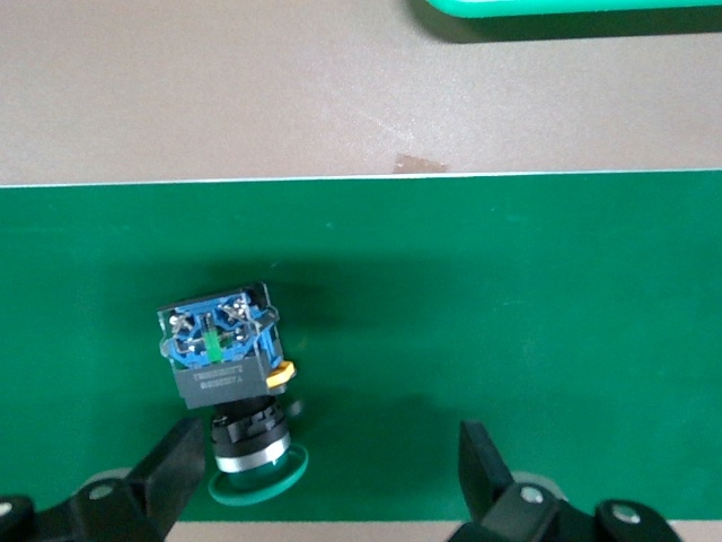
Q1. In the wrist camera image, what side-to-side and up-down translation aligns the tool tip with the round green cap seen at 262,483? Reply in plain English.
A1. 2.8 cm to the left and 2.1 cm down, then it's aligned.

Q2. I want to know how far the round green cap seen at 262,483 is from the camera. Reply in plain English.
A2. The round green cap seen at 262,483 sits about 16.6 cm away.

